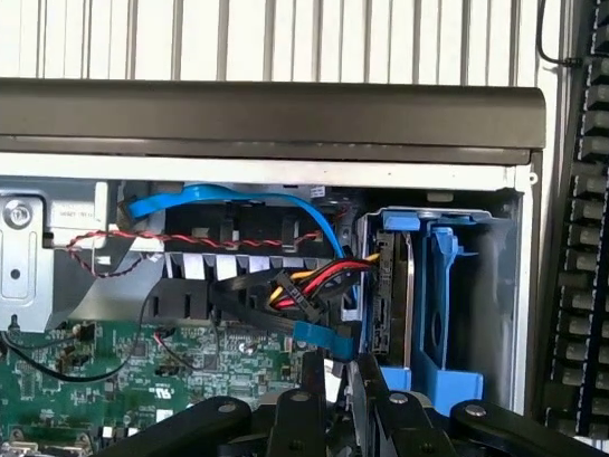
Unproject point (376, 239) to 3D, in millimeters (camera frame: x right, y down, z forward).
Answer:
(34, 6, 212)

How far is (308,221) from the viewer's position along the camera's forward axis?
26.0 cm

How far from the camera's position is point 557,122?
36.0cm

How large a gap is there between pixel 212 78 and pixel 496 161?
269 mm

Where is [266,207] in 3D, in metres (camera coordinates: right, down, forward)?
(-0.023, -0.013, 0.265)

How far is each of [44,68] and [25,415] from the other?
0.297 meters

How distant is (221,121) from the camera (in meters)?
0.197

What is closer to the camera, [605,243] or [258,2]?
[605,243]

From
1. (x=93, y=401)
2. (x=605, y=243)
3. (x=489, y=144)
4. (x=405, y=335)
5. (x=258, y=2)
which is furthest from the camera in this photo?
(x=258, y=2)

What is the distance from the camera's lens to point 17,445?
351mm

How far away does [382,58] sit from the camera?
37.5 cm

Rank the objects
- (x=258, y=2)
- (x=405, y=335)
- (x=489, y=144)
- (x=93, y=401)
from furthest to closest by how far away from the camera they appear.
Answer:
(x=258, y=2) > (x=93, y=401) > (x=405, y=335) > (x=489, y=144)

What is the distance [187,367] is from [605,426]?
32.1cm

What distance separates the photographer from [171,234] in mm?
269

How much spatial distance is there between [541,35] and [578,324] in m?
0.236

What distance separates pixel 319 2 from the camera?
1.243 feet

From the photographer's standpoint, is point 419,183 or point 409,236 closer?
point 419,183

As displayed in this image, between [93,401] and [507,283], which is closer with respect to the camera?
[507,283]

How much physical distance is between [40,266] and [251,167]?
0.169 m

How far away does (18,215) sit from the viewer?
0.906ft

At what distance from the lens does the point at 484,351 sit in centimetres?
22.9

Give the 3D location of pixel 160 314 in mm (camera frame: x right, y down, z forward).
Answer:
(-91, 54, 275)

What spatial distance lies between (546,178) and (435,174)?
0.708ft
